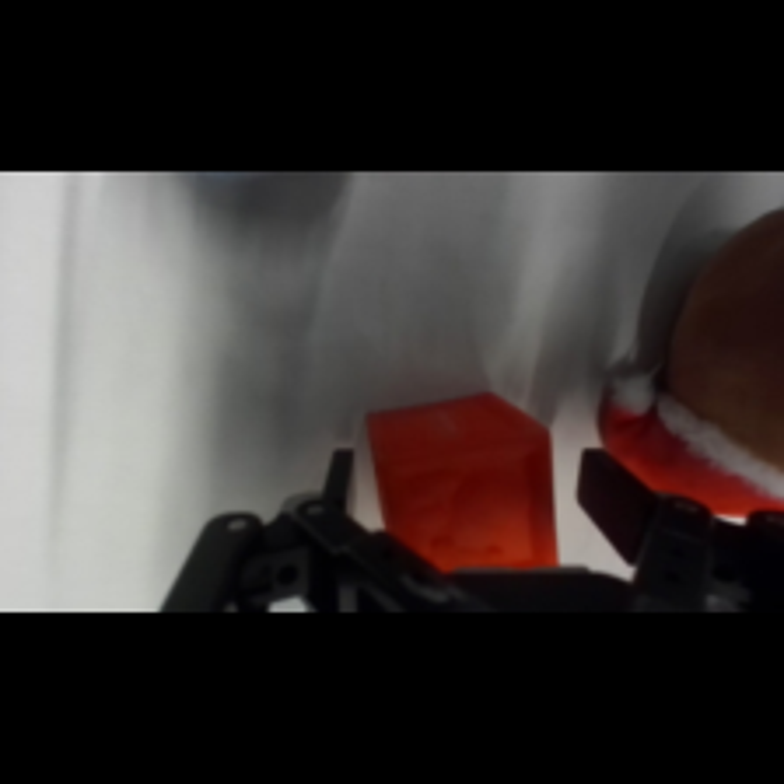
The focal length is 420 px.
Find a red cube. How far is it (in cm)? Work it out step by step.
Location: (460, 460)
Edge pixels: (378, 487), (549, 479)
Span in the image = √((549 - 378)² + (487 - 479)²) = 171 px
True span ≈ 5.5 cm
Depth = focal length · true span / span in the image = 420 · 5.5 / 171 = 13.5 cm
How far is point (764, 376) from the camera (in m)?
0.131
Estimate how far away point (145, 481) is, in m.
0.167
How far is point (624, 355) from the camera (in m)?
0.181
